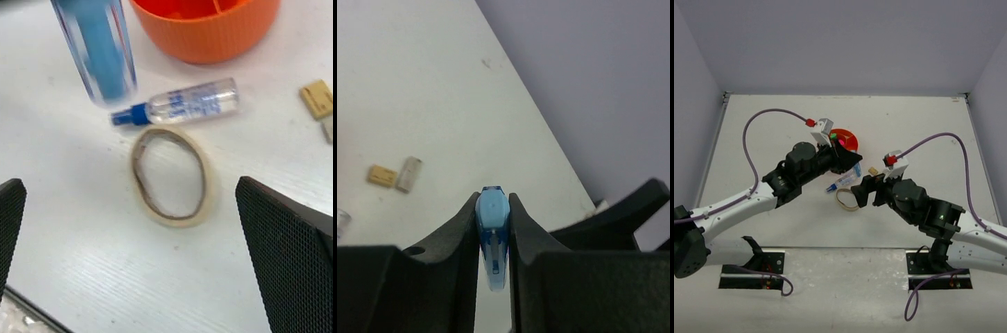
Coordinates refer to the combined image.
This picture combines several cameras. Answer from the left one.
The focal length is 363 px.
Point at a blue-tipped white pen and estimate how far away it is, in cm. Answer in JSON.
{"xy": [186, 103], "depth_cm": 35.6}
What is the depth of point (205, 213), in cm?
33.0
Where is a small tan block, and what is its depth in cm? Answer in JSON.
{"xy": [318, 98], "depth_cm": 32.7}
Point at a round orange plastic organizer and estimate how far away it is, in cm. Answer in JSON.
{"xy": [227, 29], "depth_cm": 31.2}
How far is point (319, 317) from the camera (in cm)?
8.6
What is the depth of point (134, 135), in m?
0.386
